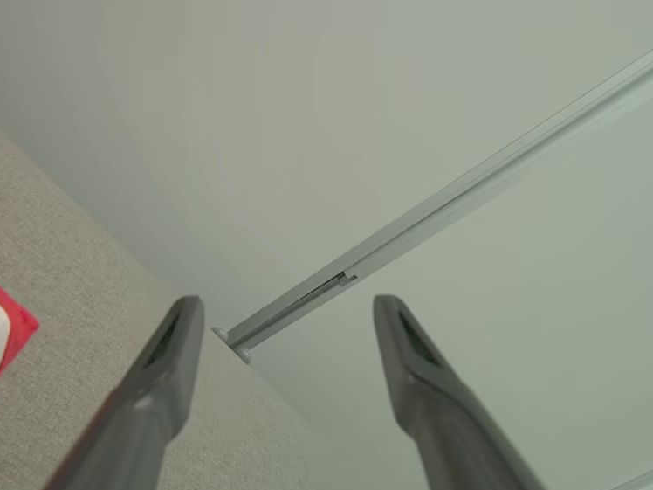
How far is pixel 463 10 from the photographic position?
0.62m

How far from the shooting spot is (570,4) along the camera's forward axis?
0.64 m

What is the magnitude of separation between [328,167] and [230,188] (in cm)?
15.6

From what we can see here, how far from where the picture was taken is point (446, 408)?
0.234ft

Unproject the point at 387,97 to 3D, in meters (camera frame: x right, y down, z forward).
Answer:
(0.089, -0.217, 0.654)

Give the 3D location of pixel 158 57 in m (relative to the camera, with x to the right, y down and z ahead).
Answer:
(-0.227, -0.254, 0.577)

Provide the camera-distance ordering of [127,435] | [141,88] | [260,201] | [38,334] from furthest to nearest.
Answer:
[260,201], [141,88], [38,334], [127,435]

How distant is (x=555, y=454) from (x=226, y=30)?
1175 millimetres

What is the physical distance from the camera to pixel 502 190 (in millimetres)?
754

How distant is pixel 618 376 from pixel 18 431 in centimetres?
115.2

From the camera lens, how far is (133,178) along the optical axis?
631mm

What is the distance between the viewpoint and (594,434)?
3.414ft

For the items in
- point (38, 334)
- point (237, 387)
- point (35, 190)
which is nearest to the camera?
point (38, 334)

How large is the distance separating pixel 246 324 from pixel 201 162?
30.6 cm

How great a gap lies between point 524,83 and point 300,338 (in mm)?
567

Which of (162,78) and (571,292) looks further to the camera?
(571,292)

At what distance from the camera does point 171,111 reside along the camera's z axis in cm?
60.5

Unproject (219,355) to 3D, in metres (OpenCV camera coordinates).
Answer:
(-0.112, 0.117, 0.435)

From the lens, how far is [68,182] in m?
0.61

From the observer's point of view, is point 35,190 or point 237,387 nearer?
point 35,190

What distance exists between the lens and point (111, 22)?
21.66 inches

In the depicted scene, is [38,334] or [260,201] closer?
[38,334]

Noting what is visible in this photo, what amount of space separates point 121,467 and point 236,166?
2.042ft
